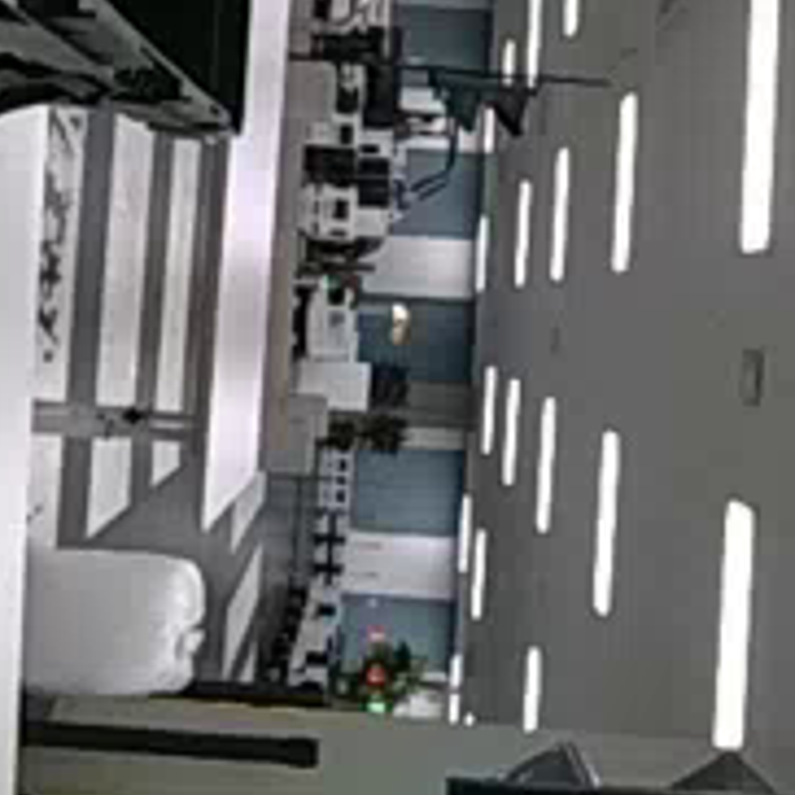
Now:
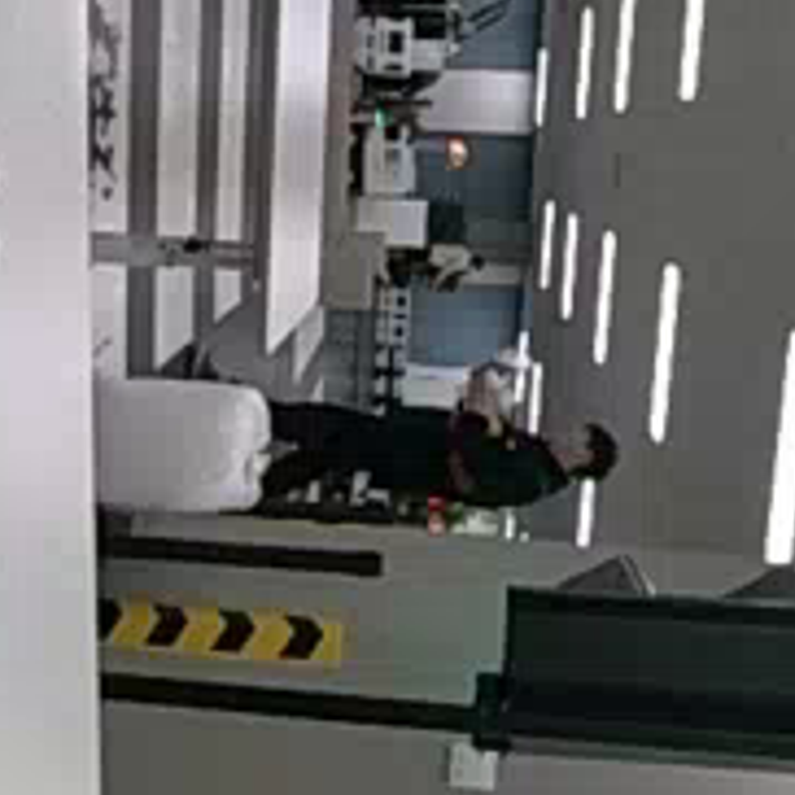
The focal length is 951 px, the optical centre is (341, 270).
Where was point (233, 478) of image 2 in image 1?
[164, 657]
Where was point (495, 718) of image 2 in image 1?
out of view
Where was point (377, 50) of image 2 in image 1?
[322, 216]
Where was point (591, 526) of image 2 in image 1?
[538, 707]
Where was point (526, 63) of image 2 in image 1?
[467, 230]
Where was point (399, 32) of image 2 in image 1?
[344, 200]
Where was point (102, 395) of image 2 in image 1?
[33, 563]
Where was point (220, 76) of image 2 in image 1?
[167, 241]
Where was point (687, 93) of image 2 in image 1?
[619, 265]
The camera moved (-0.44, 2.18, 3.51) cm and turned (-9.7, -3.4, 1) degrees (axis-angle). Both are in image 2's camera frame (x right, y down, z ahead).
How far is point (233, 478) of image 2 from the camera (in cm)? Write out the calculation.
Same point in image 1: (164, 657)
Lens distortion: small
With the camera's turn undone = (164, 657) rotated by (9.7, 3.4, -1) degrees = (234, 480)
Disparity in y = 480 - 478 = 2 px, too small to triangulate
Depth by eye: about 258.3 cm
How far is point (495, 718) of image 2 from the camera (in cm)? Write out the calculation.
Same point in image 1: out of view, so can't triangulate
Depth by eye: about 174.1 cm
